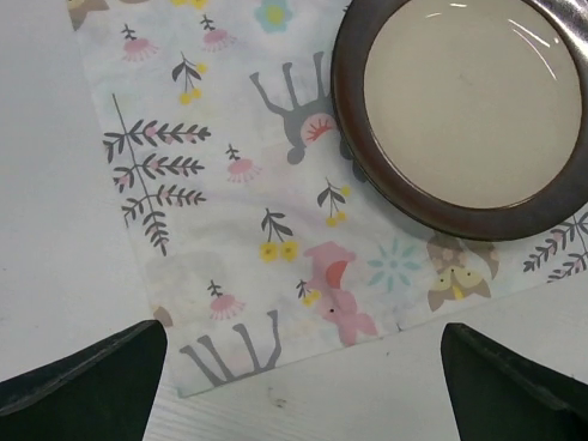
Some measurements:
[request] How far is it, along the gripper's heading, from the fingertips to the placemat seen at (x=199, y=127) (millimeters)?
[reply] 213 millimeters.
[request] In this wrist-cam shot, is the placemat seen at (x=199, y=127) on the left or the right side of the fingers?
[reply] Left.
